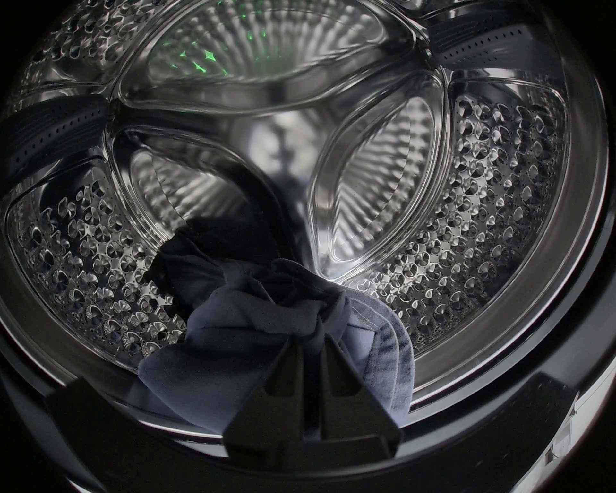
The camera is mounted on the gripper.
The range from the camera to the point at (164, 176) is 17.1 centimetres.
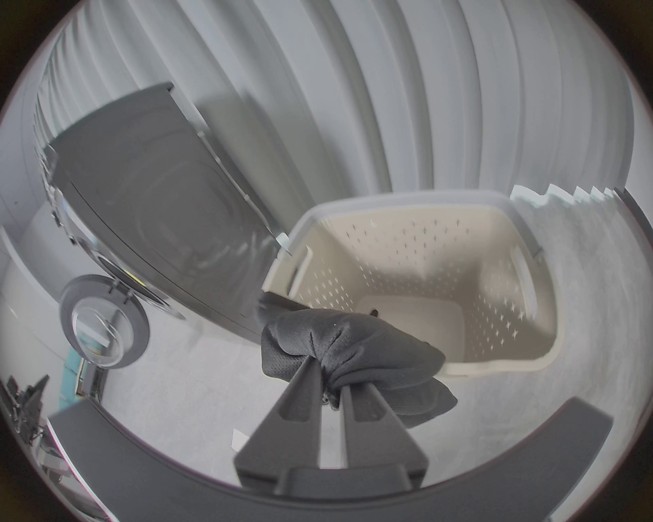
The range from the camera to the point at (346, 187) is 73.1 centimetres.
